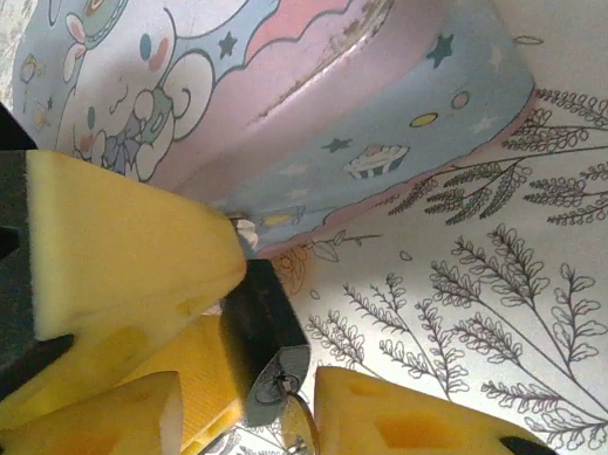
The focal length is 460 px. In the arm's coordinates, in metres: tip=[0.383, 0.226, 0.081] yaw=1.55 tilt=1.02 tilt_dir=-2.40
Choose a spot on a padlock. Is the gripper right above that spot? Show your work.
Padlock: at (259, 329)
Spot straight below the gripper: (248, 391)
Error right in the picture ≈ 0.004 m
Error up in the picture ≈ 0.013 m
Picture right, in the arm's axes = (cos(yaw), sin(yaw)) = (cos(1.55), sin(1.55)) = (0.021, 1.000)
Picture up, in the arm's axes = (-sin(yaw), cos(yaw)) = (-1.000, 0.021)
Move = error right × picture right + error up × picture up = 0.004 × (0.021, 1.000) + 0.013 × (-1.000, 0.021) = (-0.013, 0.004) m
New position = tip + move = (0.383, 0.226) + (-0.013, 0.004) = (0.370, 0.230) m
Distance to move = √((-0.013)² + 0.004²) = 0.014 m
Lined up (within 0.02 m)? 0.014 < 0.02, so yes
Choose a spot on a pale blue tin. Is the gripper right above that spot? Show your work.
Pale blue tin: at (251, 64)
Spot straight below the gripper: (248, 391)
Error right in the picture ≈ 0.017 m
Error up in the picture ≈ 0.061 m
Picture right, in the arm's axes = (cos(yaw), sin(yaw)) = (cos(1.55), sin(1.55)) = (0.021, 1.000)
Picture up, in the arm's axes = (-sin(yaw), cos(yaw)) = (-1.000, 0.021)
Move = error right × picture right + error up × picture up = 0.017 × (0.021, 1.000) + 0.061 × (-1.000, 0.021) = (-0.061, 0.018) m
New position = tip + move = (0.383, 0.226) + (-0.061, 0.018) = (0.322, 0.244) m
Distance to move = √((-0.061)² + 0.018²) = 0.064 m
Lined up (within 0.02 m)? 0.064 ≥ 0.02, so no
